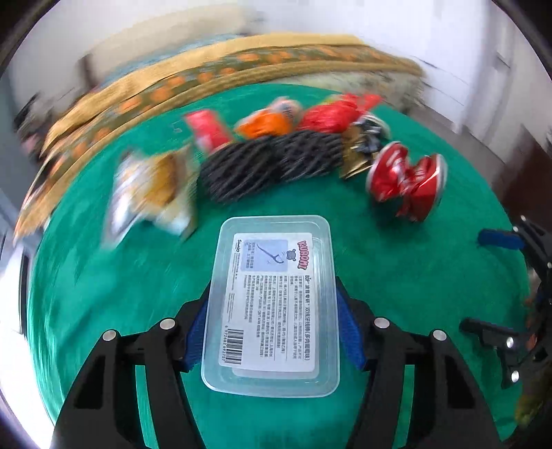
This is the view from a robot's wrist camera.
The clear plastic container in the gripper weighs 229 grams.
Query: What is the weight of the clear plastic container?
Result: 229 grams
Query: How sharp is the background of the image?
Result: Blurry and out of focus
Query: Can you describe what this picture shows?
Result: A clear plastic container with a white label is held between black gripper fingers above a green surface, with several crumpled, colorful wrappers behind it.
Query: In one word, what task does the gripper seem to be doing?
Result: Sorting
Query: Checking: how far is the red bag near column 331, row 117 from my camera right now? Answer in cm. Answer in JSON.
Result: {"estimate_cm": 19.5}
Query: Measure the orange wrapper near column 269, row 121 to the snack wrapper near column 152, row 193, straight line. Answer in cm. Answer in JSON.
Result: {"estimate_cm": 12.2}
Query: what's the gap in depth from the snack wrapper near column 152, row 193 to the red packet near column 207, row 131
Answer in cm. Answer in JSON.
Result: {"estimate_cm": 6.7}
